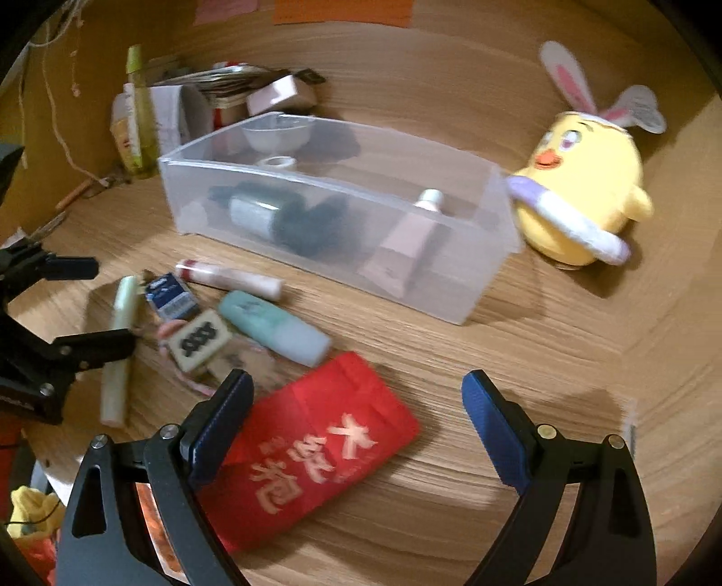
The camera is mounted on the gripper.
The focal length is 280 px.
Next: the yellow chick plush at (582, 203) or the mahjong tile at (199, 345), which is closer to the camera?
The mahjong tile.
Next: the teal bottle at (275, 334) or the red packet at (312, 446), which is closer to the camera?
The red packet.
Next: the surface at (495, 168) or the pink tube at (406, 244), which is closer to the camera?
The pink tube at (406, 244).
Next: the surface at (292, 280) or the surface at (227, 318), which is closer to the camera?
The surface at (227, 318).
Next: the surface at (281, 456) or the surface at (210, 210), which is closer to the camera?
The surface at (281, 456).
Next: the surface at (457, 125) or the surface at (488, 446), which is closer to the camera?
The surface at (488, 446).
If you stretched a string from the pink tube at (406, 244) straight to the mahjong tile at (199, 345), how long would it be? A rough figure will do. Don't use digits.
Five inches.
